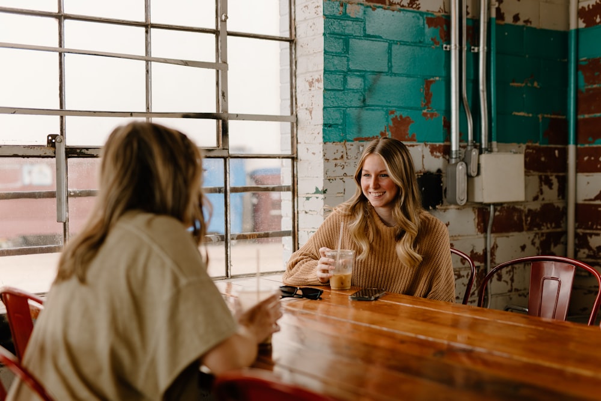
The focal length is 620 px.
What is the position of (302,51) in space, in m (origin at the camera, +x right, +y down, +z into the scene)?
(0.01, -0.77, 3.18)

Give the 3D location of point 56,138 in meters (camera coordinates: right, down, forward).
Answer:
(-1.04, -0.26, 2.64)

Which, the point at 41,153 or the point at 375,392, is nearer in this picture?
the point at 375,392

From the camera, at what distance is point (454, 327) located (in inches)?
69.2

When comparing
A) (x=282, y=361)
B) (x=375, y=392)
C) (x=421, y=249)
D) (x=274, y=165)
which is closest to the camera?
(x=375, y=392)

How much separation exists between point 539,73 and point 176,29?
7.23ft

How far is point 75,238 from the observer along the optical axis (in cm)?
138

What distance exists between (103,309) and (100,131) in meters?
1.67

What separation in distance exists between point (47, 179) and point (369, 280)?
4.72 ft

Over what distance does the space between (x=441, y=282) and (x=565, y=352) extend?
0.98 metres

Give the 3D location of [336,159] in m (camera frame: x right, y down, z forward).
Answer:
(0.18, -0.21, 3.11)

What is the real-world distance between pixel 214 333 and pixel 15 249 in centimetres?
167

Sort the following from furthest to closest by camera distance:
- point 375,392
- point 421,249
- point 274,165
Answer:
point 274,165, point 421,249, point 375,392

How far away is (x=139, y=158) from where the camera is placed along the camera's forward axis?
1.38m

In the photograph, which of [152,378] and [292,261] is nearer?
[152,378]

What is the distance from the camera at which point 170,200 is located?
4.54 feet

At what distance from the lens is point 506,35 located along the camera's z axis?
3617mm

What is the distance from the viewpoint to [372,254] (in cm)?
259

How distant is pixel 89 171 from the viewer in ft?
9.05

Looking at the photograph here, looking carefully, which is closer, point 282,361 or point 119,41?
point 282,361

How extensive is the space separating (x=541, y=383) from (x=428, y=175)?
6.97ft

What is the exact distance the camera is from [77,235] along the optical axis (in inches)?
54.3

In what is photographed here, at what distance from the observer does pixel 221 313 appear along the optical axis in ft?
4.25
